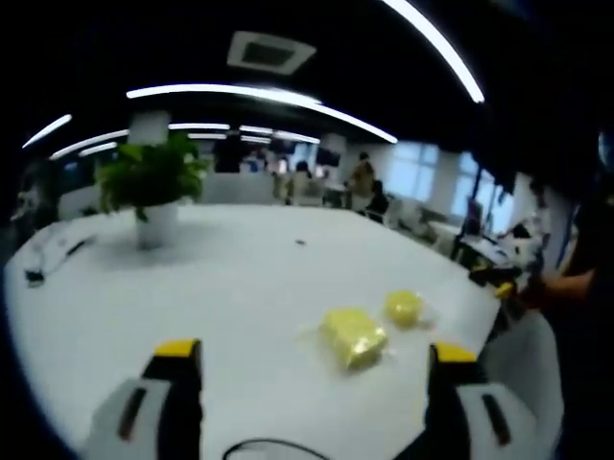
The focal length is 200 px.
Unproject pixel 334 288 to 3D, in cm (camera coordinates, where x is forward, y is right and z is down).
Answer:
(44.9, 4.2, 9.3)

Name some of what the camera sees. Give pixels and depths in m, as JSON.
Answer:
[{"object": "square block", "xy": [353, 338], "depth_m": 0.262}]

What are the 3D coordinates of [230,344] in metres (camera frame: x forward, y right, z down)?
(0.251, -0.124, 0.141)

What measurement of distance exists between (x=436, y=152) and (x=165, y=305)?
5.161 meters

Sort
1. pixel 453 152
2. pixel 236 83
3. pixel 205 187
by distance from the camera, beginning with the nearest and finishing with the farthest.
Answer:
pixel 205 187, pixel 236 83, pixel 453 152

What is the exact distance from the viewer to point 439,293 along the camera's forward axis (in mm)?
504

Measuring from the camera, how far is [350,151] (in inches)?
225.89

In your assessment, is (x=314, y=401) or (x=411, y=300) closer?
(x=314, y=401)

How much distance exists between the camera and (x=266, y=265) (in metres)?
0.486

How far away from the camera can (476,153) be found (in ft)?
2.067

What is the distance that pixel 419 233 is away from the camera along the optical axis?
167.86 inches

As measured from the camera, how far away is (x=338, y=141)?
5512 mm

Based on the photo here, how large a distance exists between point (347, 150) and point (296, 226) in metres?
5.910

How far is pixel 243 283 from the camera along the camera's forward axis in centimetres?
39.9

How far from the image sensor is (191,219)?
26.93 inches

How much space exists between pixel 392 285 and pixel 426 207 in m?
4.411

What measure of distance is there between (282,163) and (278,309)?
3.345 meters

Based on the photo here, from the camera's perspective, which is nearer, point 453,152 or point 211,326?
point 211,326
